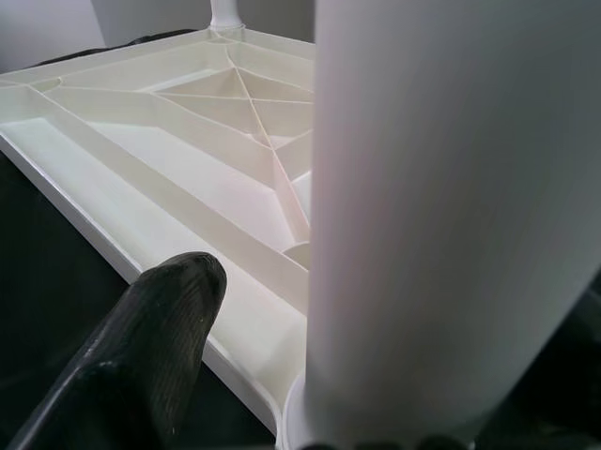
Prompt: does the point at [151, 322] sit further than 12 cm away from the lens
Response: No

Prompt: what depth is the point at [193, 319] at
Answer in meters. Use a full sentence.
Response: The point at [193, 319] is at a depth of 0.073 m.

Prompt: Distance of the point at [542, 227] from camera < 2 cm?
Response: No

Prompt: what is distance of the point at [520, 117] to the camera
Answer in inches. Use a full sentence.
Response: From where the picture was taken, the point at [520, 117] is about 1.6 in away.

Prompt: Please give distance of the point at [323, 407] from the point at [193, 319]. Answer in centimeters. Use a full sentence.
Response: The direct distance between the point at [323, 407] and the point at [193, 319] works out to 3.4 cm.

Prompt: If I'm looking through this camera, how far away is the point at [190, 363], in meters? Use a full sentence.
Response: Along the camera's viewing axis, the point at [190, 363] is 0.072 m out.

